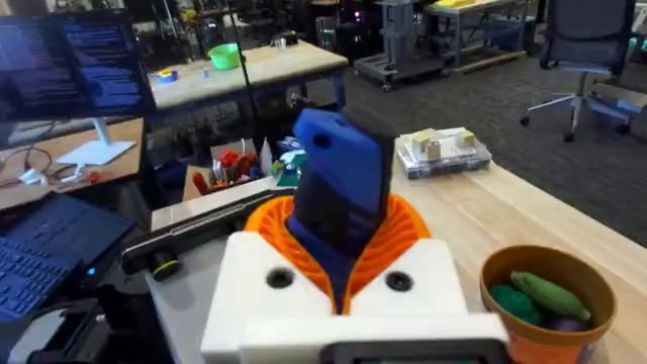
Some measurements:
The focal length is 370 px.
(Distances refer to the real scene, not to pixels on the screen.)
> Report the point-to-point distance between the spot at pixel column 73, row 128 and the spot at pixel column 519, row 187.
Approximately 62.8 inches.
> How far back from the lens is the orange-tan bucket at pixel column 505, row 278?
The camera is 19.7 inches from the orange-tan bucket at pixel column 505, row 278.
> How far away does the spot at pixel column 544, row 314 sit from the point where this was shot?
Approximately 18.0 inches.
> How far away does the spot at pixel column 73, row 128 sit from the point where this was shot?
Around 58.0 inches.
> Find out if the spot at pixel column 563, row 307 is farther than 7 inches from the camera
Yes
